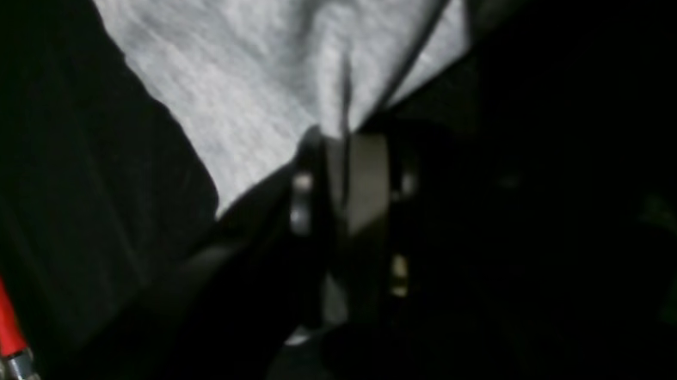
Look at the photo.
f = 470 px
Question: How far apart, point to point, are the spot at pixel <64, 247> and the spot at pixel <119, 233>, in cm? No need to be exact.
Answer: 8 centimeters

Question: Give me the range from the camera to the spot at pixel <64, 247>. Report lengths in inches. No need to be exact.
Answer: 10 inches

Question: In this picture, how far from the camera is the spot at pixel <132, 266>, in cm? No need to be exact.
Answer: 21 centimeters

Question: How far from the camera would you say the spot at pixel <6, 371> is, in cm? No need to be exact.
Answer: 38 centimeters

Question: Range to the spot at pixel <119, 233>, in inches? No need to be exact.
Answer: 8 inches

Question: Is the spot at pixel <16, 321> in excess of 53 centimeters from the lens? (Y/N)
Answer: N

